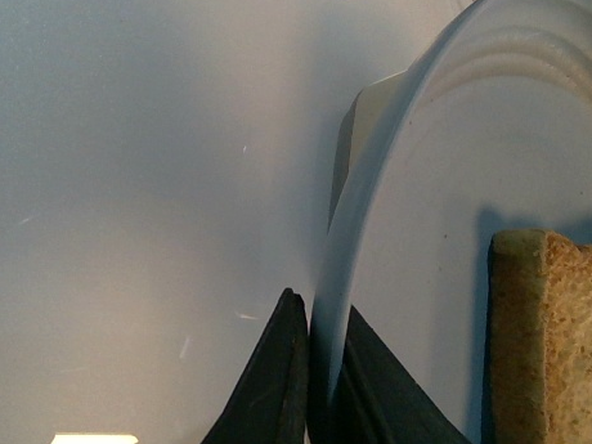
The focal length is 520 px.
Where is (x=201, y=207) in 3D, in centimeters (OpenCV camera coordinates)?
(-7.6, -1.2, 40.6)

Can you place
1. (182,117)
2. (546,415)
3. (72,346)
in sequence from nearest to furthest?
1. (546,415)
2. (72,346)
3. (182,117)

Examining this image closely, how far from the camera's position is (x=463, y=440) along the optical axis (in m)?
0.068

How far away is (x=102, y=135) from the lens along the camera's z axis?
365 mm

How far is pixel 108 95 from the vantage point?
0.371 m

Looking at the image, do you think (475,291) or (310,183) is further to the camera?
(310,183)

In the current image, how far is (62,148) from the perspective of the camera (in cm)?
34.7

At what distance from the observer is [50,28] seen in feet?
1.152

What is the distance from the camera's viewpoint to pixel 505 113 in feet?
0.486

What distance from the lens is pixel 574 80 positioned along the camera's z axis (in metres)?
0.165

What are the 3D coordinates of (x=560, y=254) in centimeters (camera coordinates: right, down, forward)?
(7.0, 0.8, 14.1)

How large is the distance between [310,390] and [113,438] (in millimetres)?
312

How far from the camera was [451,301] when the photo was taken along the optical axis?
0.136m

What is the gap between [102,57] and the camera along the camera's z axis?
1.222 ft

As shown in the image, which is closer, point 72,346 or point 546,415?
point 546,415

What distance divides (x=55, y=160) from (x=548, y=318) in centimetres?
31.8

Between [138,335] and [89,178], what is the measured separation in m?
0.117

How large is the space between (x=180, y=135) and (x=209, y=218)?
70 mm

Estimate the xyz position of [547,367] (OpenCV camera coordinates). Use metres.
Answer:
(0.061, 0.035, 0.129)

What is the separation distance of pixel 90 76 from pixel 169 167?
3.50 inches

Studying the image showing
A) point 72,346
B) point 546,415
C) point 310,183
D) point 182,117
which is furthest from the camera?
point 310,183

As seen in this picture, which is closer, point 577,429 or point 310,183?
point 577,429

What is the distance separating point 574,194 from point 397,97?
0.358 ft
